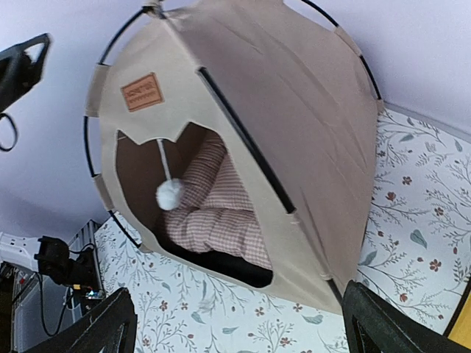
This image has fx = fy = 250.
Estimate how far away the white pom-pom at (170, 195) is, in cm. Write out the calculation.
True span ≈ 5.1 cm
Endpoints: (170, 180), (170, 209)
Span in the image = 209 - 180 = 29 px
Depth = focal length · true span / span in the image = 250 · 5.1 / 29 = 44.0 cm
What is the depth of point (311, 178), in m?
0.194
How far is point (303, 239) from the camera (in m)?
0.172
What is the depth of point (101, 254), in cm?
55.3
